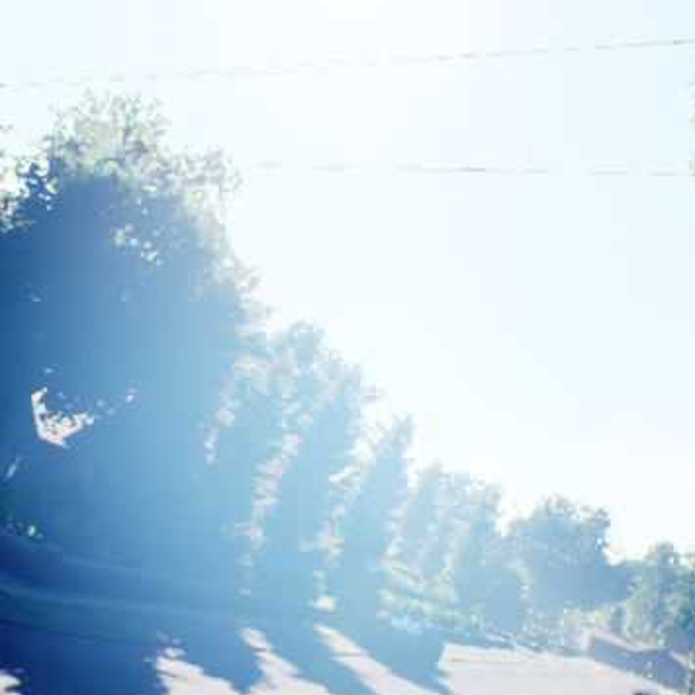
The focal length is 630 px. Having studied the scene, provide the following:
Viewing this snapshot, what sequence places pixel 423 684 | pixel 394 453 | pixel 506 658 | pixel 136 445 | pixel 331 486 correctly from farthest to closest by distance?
pixel 506 658 → pixel 394 453 → pixel 331 486 → pixel 423 684 → pixel 136 445

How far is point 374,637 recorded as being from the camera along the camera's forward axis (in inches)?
935

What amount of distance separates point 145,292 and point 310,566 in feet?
40.5

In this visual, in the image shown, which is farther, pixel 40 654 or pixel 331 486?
pixel 331 486

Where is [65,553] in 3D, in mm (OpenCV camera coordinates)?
(-6741, 5036, 15656)

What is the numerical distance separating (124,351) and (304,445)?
7682 mm

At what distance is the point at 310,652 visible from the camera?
1913 cm

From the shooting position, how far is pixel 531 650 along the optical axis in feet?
216

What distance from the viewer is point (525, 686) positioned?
101ft

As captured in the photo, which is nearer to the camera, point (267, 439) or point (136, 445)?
point (136, 445)

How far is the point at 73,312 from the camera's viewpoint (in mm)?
22802

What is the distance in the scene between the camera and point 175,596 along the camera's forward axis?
18.9 meters

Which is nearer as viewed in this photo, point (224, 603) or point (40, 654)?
point (40, 654)

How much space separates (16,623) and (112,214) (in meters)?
12.0

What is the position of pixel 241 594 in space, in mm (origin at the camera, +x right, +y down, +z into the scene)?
(-3544, 8533, 21523)

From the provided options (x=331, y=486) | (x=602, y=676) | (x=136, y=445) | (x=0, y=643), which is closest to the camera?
(x=0, y=643)

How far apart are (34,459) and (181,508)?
14781 mm

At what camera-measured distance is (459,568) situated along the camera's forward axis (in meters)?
72.3

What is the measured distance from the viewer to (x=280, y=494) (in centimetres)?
2500

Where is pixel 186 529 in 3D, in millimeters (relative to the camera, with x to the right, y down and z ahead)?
(-4722, 5520, 19053)

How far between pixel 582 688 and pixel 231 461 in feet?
114

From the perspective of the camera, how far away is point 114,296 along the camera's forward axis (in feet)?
70.7

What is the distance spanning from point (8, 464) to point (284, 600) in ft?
53.2
